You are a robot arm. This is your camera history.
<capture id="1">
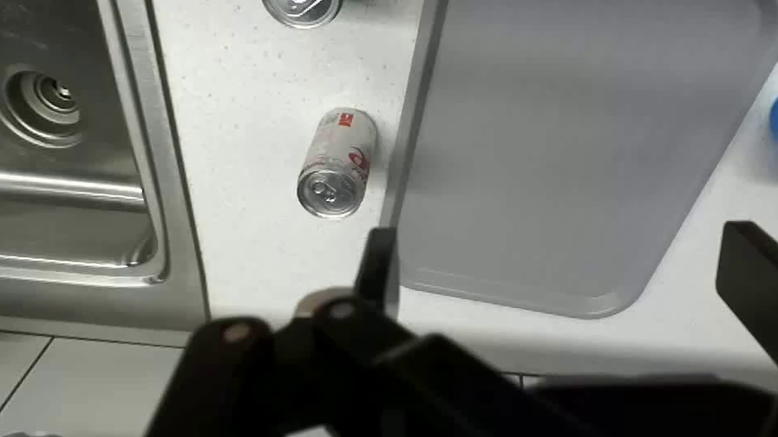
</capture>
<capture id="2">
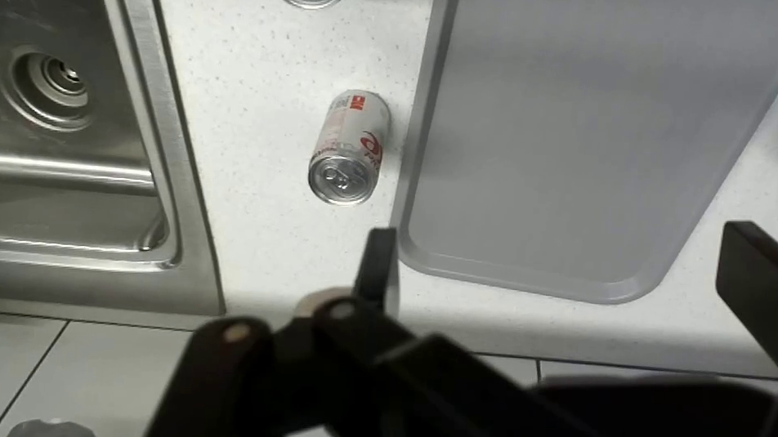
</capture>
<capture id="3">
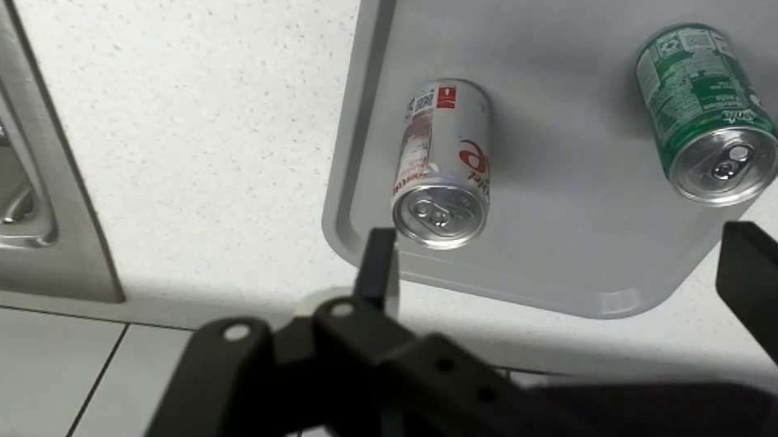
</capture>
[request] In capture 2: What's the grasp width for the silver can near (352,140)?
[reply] 5.4 cm
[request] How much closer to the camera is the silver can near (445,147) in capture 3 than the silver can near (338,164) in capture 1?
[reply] 15.1 cm
